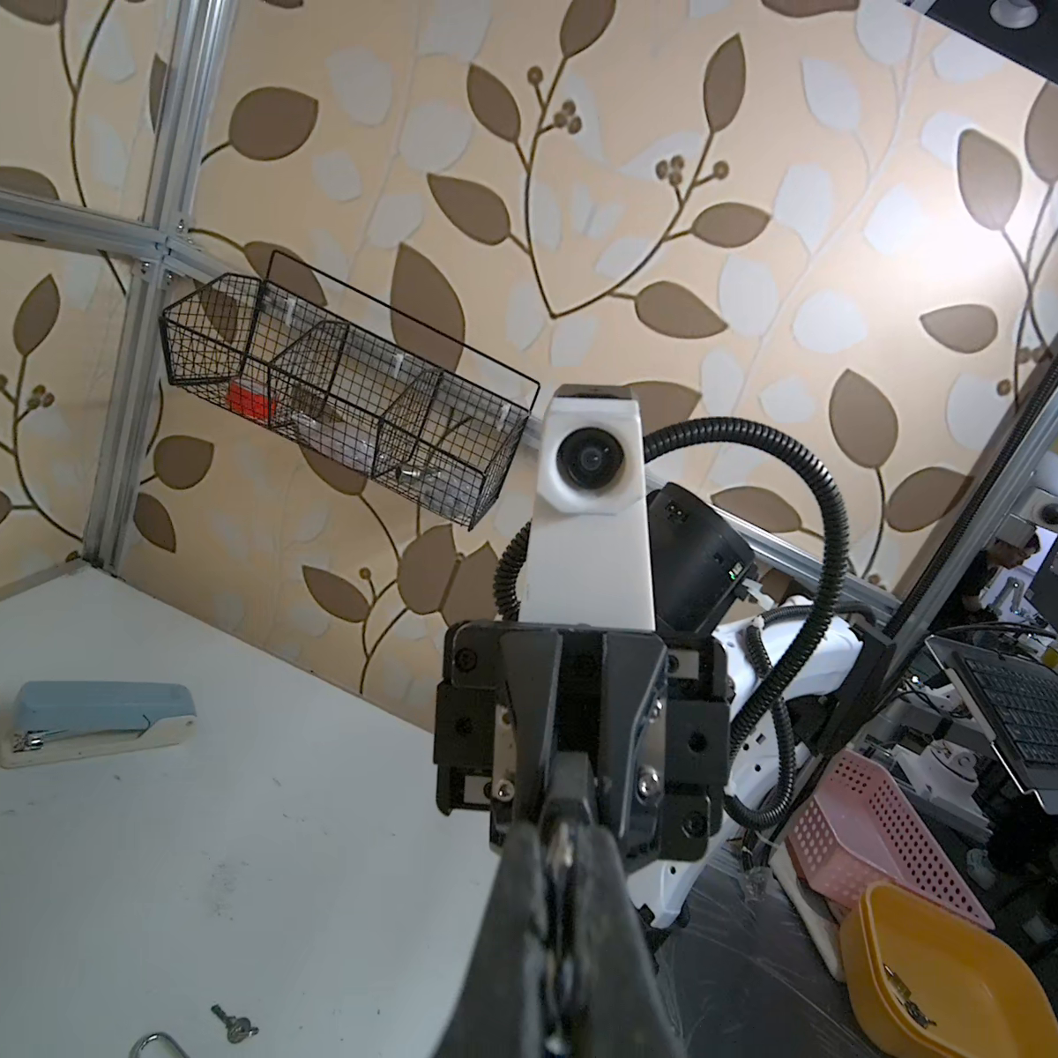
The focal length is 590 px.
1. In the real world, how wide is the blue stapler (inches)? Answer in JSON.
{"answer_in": 2.7}
